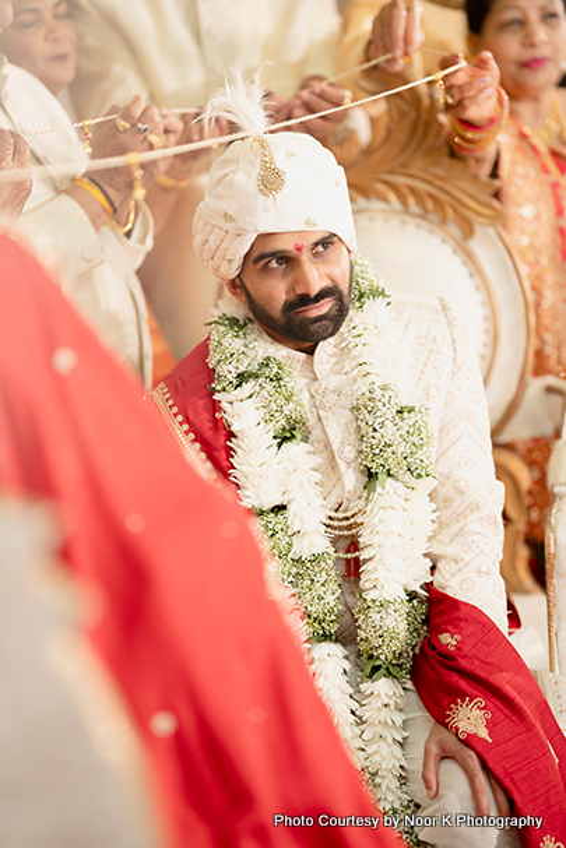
depth of the white turban located at <276, 208> (metres): 1.41
straight-line distance the white turban located at <276, 208> to the gold carved chair located at <452, 264> (metres): 0.61
